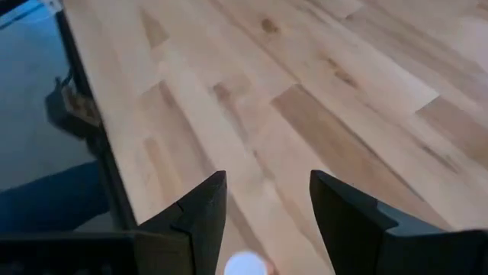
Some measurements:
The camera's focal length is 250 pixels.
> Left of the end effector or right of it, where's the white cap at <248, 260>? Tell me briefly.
Pretty sure it's left.
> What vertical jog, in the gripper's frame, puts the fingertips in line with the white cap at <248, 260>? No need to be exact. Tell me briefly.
Move 3 in down.
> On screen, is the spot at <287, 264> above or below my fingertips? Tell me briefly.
The spot at <287, 264> appears below the fingertips in the camera image.
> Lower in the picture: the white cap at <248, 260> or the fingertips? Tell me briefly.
In the picture, the white cap at <248, 260> appears lower than the fingertips.
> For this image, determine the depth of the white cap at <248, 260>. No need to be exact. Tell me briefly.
Estimated at 6 in.
